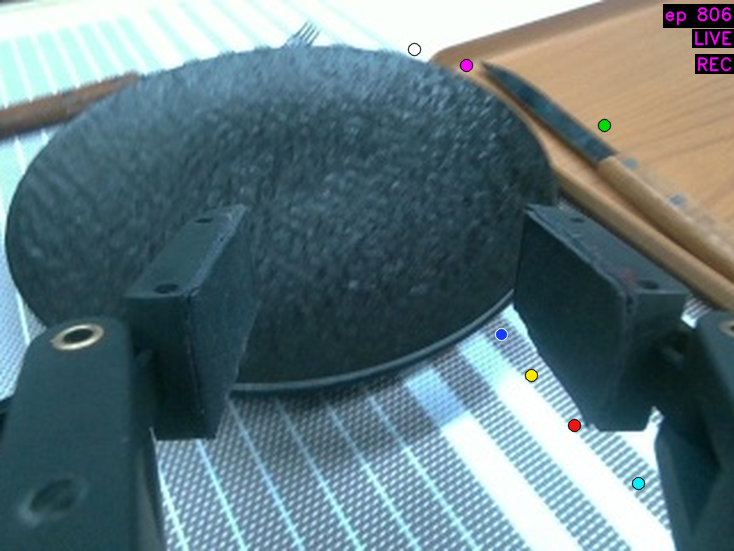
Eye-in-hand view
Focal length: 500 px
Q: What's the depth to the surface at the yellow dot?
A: About 202 millimetres
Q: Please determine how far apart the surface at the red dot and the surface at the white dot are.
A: About 307 millimetres
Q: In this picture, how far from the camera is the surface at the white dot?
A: About 386 millimetres
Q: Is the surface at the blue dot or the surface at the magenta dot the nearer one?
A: The surface at the blue dot
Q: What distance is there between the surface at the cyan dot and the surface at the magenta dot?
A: About 299 millimetres
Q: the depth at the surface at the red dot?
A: About 190 millimetres
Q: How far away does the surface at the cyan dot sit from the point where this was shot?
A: About 175 millimetres
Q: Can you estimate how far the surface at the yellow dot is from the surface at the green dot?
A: About 205 millimetres
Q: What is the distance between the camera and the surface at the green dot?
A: About 325 millimetres
